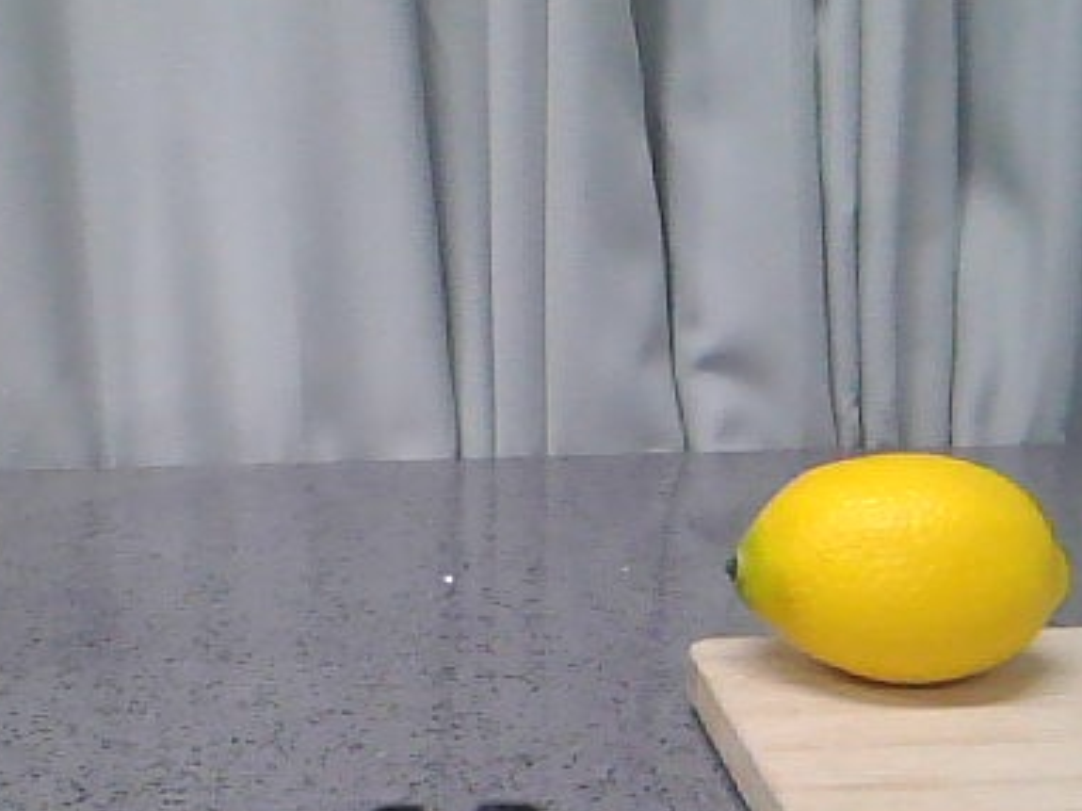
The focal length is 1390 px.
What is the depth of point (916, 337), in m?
0.75
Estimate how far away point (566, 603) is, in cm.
52.5
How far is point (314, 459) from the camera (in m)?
0.74
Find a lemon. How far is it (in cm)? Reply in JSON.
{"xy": [911, 566], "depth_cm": 36.7}
